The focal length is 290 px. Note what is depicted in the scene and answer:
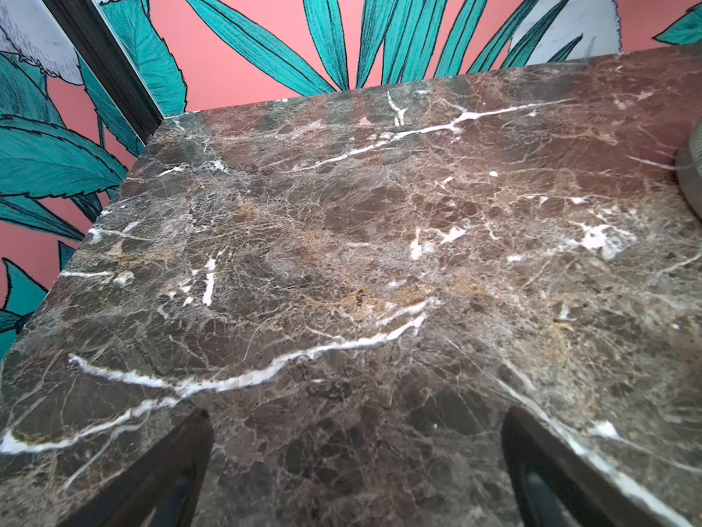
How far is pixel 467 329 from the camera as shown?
6.72 inches

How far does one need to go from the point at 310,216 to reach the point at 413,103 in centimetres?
18.0

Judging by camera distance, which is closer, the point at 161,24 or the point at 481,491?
the point at 481,491

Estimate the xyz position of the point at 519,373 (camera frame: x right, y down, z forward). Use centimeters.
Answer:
(8.7, 5.3, 15.4)

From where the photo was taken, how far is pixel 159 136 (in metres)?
0.345

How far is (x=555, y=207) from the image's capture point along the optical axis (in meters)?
0.212

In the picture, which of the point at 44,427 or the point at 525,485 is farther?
the point at 44,427

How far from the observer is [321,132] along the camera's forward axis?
1.005 feet

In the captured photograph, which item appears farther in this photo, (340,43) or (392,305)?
(340,43)

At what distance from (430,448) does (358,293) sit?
0.289 ft

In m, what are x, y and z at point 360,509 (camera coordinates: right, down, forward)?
(0.004, 0.100, 0.132)

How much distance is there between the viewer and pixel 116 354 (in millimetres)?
192

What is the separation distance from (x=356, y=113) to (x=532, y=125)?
17.3 centimetres

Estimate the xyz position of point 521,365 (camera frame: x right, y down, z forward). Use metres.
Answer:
(0.090, 0.050, 0.156)

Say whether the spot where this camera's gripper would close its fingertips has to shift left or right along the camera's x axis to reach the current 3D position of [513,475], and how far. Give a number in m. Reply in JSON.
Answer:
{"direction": "right", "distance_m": 0.049}

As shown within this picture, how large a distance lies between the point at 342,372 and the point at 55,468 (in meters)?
0.154

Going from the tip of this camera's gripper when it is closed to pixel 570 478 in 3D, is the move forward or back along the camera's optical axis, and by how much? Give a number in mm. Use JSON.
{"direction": "back", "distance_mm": 28}

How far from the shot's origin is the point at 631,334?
0.157 m

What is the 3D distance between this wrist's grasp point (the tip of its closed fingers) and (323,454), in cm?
6.4

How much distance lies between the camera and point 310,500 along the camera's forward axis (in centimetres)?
13.6

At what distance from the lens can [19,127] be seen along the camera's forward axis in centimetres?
26.8

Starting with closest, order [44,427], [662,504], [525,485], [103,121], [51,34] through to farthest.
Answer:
1. [525,485]
2. [662,504]
3. [44,427]
4. [51,34]
5. [103,121]

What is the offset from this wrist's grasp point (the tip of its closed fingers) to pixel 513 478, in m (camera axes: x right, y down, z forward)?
(0.049, 0.013, -0.004)

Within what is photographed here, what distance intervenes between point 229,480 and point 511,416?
13.0 cm

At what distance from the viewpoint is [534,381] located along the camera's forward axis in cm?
15.1

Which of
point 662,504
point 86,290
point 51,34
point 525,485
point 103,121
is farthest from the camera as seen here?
point 103,121

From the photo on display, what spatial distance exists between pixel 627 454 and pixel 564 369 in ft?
0.121
